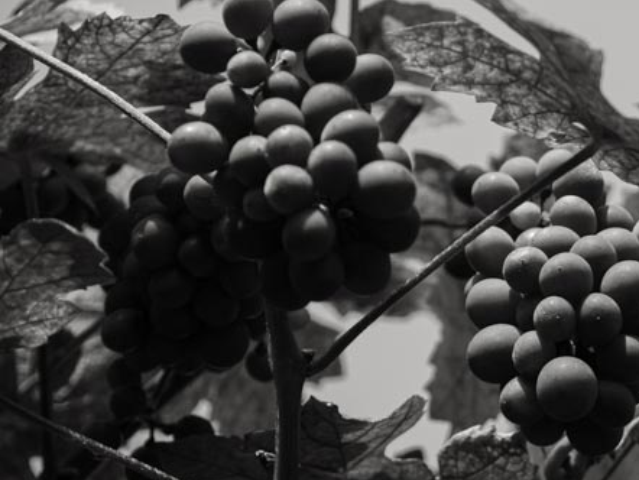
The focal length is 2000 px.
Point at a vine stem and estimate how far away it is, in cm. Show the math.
Position in the image: (444, 258)
Edge pixels: (308, 367), (594, 142)
Size in the image = √((594 - 308)² + (367 - 142)²) = 364 px
True size ≈ 10.0 cm
Depth = focal length × true size / size in the image = 2000 × 10.0 / 364 = 54.9 cm
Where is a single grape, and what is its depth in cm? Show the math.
Position in the image: (383, 190)
Edge pixels: (352, 203), (414, 177)
Size in the image = √((414 - 352)² + (203 - 177)²) = 67 px
True size ≈ 1.7 cm
Depth = focal length × true size / size in the image = 2000 × 1.7 / 67 = 50.7 cm
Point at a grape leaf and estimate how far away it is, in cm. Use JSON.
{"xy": [586, 114], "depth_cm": 57.8}
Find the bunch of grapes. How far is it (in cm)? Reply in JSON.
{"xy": [297, 148], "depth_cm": 50.7}
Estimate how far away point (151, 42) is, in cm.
61.9
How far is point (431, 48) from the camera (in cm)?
56.9
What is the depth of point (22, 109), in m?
0.649
